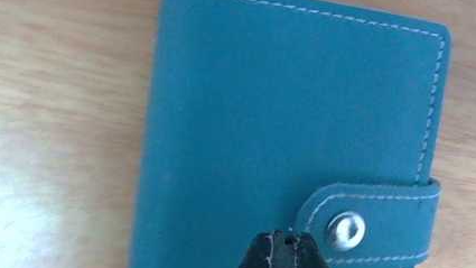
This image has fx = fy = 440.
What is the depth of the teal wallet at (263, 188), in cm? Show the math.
Physical size ≈ 7.8 cm
Edge pixels: (140, 173), (435, 209)
Size in the image = √((435 − 140)² + (209 − 173)²) = 297 px
Distance = focal length × physical size ÷ size in the image = 440 × 7.8 ÷ 297 = 11.6 cm
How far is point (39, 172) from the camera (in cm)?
10.6
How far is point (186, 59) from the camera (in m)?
0.10
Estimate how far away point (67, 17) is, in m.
0.10
